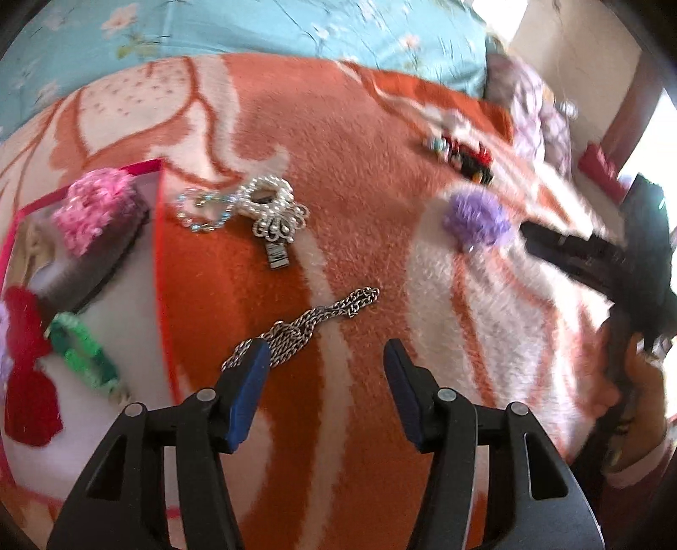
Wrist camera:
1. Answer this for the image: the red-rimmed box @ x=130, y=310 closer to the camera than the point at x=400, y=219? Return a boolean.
True
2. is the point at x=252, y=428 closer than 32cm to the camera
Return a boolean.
True
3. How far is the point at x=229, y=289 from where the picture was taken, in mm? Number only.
198
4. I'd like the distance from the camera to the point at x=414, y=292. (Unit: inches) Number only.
8.1
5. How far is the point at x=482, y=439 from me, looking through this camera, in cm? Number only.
6.1
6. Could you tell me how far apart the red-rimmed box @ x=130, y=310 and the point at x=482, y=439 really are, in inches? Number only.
8.5
